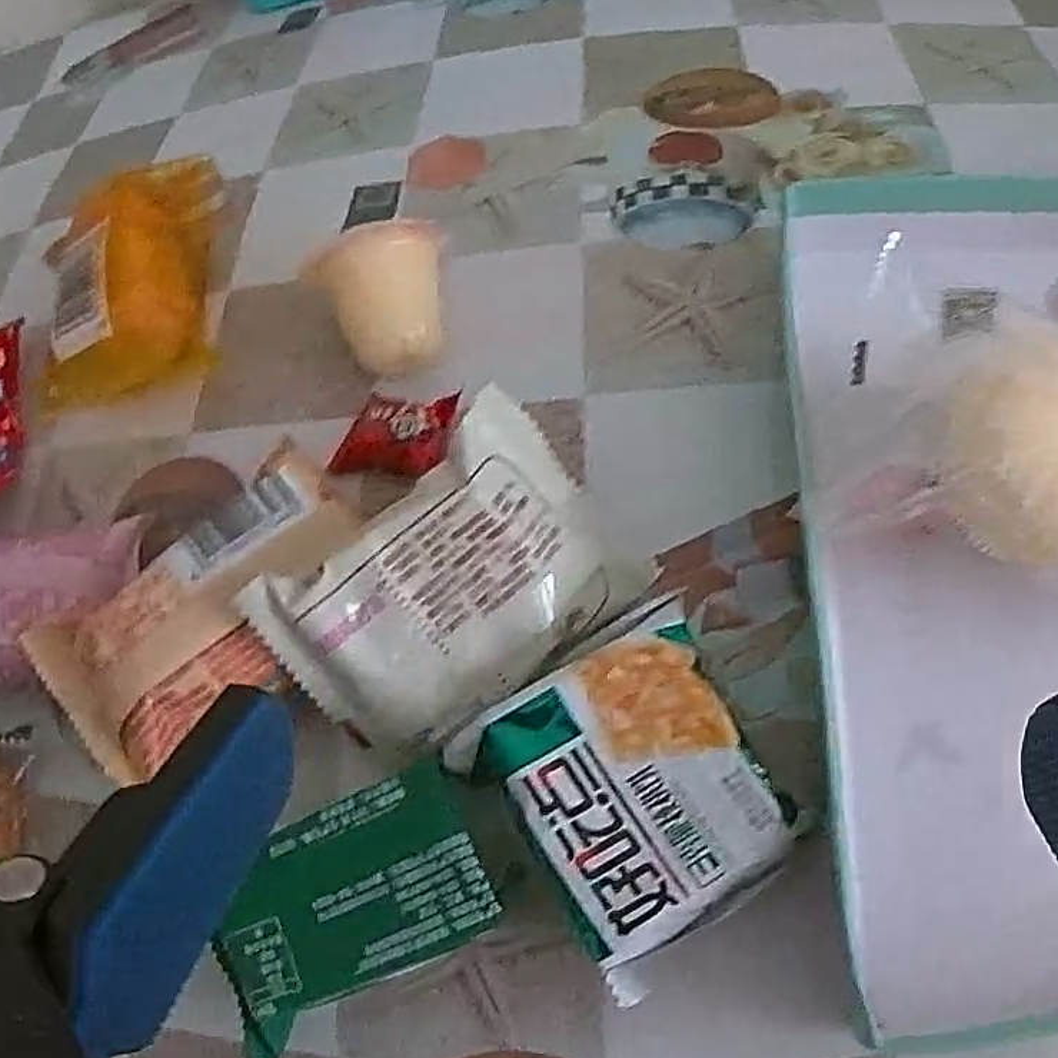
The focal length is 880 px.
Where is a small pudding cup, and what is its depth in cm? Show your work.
Pixel: (389, 296)
Edges: (373, 221), (378, 377)
Size in pixels = sqrt((378 - 373)^2 + (377 - 221)^2) = 156 px
Real size: about 4.6 cm
Depth = focal length * real size / size in pixels = 880 * 4.6 / 156 = 25.9 cm
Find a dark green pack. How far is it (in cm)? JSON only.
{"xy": [365, 901], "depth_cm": 16.5}
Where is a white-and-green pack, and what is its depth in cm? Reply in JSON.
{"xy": [651, 801], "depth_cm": 17.3}
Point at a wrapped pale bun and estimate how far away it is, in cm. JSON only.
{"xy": [1030, 451], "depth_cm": 18.2}
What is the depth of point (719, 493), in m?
0.237
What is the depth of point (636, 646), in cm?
18.9
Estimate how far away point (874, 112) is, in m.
0.312
